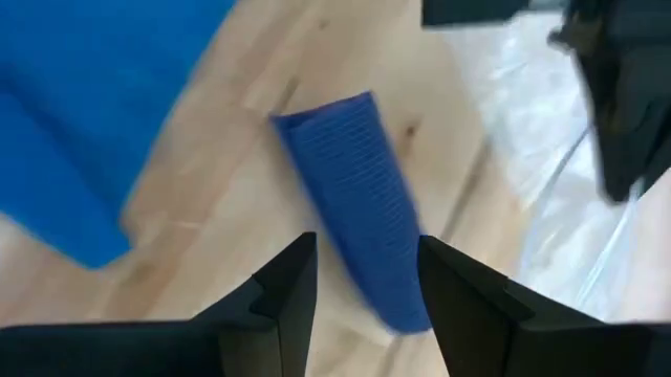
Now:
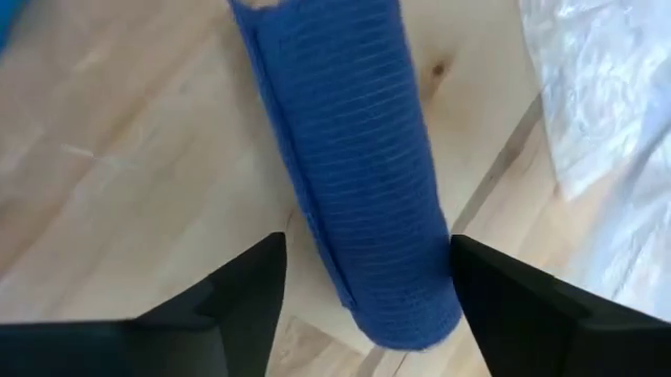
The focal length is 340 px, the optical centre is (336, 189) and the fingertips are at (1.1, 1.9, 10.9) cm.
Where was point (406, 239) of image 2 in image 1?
[400, 256]
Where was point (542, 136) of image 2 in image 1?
[494, 165]
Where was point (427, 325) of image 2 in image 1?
[418, 310]
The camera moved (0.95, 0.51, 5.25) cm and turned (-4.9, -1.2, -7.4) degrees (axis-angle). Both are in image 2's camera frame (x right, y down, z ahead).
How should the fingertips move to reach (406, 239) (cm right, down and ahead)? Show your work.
In image 1: (400, 256)
Lens distortion: small
Corrected for the turn = (400, 256) rotated by (4.9, 1.2, 7.4) degrees = (399, 235)
Shift in x = 399 − 406 = -7 px, too small to triangulate
Depth by eye ≈ 9.8 cm
Right of the camera = (x − centre x) × depth / focal length = (406 − 336) × 9.8 / 340 = 2.0 cm
Down from the camera = (y − centre y) × depth / focal length = (239 − 189) × 9.8 / 340 = 1.4 cm
Offset = (right, down, depth) − fingertips = (2.0, 1.4, 9.8) − (1.1, 1.9, 10.9) = (0.9, -0.5, -1.1) cm
If I closed now, would that point be between the fingertips? yes
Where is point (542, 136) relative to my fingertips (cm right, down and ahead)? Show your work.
In image 1: (494, 165)
Lens distortion: small
Corrected for the turn = (494, 165) rotated by (4.9, 1.2, 7.4) degrees = (508, 157)
Shift in x = 508 − 542 = -34 px
Pixels from centre = 508 − 336 = 172 px
Depth = (focal length × move right − pixels from centre × move ahead) / shift = (340 × 0.95 − 172 × 5.25) / (-34) = (323 − 903) / (-34) = -580 / (-34) = 17.1 cm
Right of the camera = (x − centre x) × depth / focal length = (542 − 336) × 17.1 / 340 = 10.4 cm
Down from the camera = (y − centre y) × depth / focal length = (136 − 189) × 17.1 / 340 = -2.7 cm
Offset = (right, down, depth) − fingertips = (10.4, -2.7, 17.1) − (1.1, 1.9, 10.9) = (9.3, -4.6, 6.2) cm
If I closed now, would that point be between the fingertips? no
